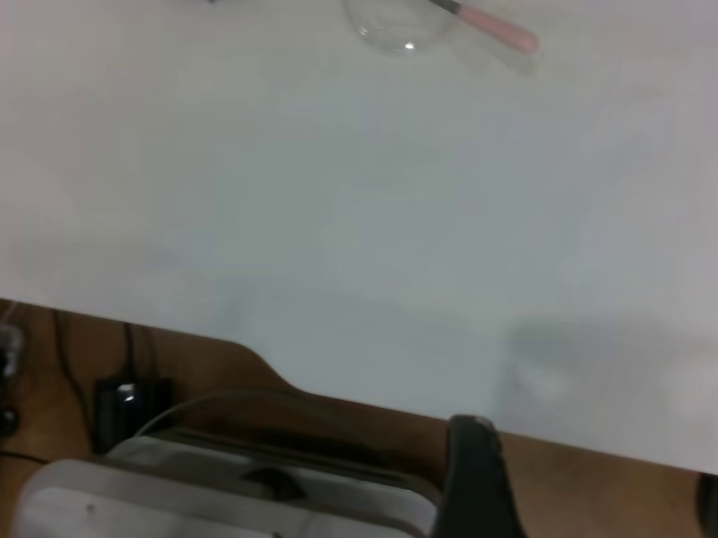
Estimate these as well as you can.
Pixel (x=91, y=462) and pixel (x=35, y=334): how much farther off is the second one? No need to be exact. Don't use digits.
five hundred twelve millimetres
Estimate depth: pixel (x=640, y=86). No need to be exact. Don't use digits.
four hundred fifty-eight millimetres
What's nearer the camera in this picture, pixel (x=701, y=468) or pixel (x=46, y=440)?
pixel (x=701, y=468)
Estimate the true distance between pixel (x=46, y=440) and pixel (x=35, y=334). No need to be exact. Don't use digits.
two hundred millimetres
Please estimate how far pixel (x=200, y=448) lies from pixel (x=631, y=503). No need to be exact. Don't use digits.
six hundred eighty-five millimetres
